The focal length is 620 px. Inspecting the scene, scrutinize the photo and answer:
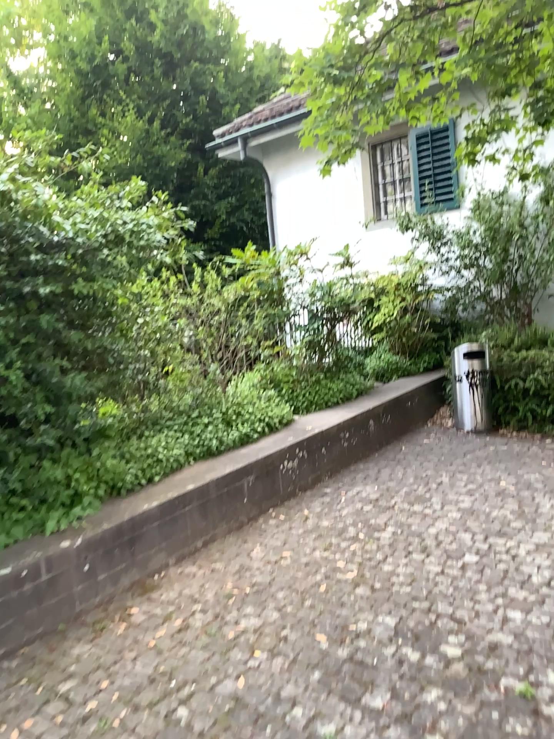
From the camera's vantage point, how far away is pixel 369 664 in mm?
2445

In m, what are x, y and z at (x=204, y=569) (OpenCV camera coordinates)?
(-0.41, 1.13, 3.44)

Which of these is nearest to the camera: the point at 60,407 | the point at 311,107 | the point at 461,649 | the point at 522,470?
the point at 461,649

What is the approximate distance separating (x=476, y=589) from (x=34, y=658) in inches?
81.0

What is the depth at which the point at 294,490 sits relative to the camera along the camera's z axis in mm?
4715

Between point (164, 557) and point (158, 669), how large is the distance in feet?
3.47

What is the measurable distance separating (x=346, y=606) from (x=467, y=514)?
142cm

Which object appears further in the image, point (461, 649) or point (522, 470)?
point (522, 470)

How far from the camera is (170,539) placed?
11.7ft

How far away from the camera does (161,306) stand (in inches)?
163

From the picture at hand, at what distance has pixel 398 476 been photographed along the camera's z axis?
16.0 ft

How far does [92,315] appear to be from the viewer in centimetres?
338

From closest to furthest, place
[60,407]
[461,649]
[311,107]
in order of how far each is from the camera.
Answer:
[461,649] → [60,407] → [311,107]

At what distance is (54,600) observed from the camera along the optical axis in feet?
9.48

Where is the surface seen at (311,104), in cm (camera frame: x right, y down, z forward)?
(21, -165, 384)

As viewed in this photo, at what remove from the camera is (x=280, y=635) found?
2.71 m

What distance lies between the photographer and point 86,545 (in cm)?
309

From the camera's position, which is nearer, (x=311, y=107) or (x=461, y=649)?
(x=461, y=649)

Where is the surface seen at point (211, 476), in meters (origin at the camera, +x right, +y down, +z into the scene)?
(-0.44, 0.70, 3.97)

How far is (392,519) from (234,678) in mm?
1859

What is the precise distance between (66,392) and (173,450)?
1.09 m

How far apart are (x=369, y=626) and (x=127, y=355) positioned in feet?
6.68
